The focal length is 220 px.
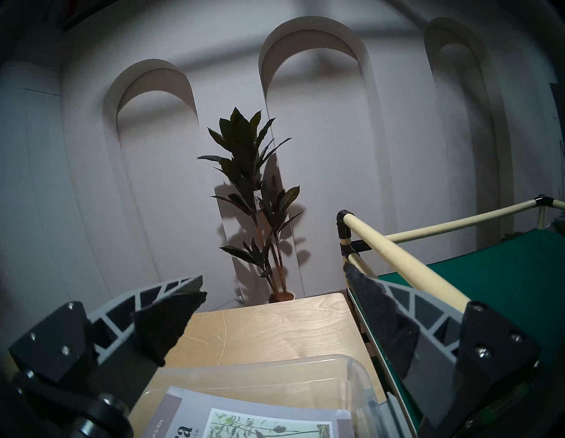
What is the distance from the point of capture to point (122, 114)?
5.908 feet

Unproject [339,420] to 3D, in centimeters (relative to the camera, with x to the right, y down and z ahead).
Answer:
(6.4, 22.0, 19.9)

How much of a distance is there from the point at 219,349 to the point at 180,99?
79.65 inches

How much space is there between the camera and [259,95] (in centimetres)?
157.6

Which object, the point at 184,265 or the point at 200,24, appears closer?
the point at 200,24

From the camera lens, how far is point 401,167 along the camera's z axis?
1.694 meters

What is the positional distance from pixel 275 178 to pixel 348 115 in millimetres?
861

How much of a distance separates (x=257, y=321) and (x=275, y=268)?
3.905 ft

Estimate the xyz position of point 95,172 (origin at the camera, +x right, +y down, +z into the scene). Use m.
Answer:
(-1.765, -0.451, 1.773)

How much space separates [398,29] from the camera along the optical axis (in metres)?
1.459

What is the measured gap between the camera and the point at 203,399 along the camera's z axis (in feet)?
0.717

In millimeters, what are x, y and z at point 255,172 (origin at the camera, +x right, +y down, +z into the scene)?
(-186, -341, 1516)

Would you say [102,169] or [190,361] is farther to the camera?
[102,169]

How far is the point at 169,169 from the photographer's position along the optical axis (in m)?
1.889

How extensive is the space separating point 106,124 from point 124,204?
0.787m

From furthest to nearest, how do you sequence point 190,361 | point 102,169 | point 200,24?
point 102,169 → point 200,24 → point 190,361

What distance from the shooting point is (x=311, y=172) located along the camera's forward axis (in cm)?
189.3

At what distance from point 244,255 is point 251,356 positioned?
1112 mm

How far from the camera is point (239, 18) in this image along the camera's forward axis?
1453 millimetres

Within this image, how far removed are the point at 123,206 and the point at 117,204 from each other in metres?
0.053

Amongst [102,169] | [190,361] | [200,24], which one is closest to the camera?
[190,361]

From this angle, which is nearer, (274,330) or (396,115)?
(274,330)

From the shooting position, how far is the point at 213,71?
60.53 inches
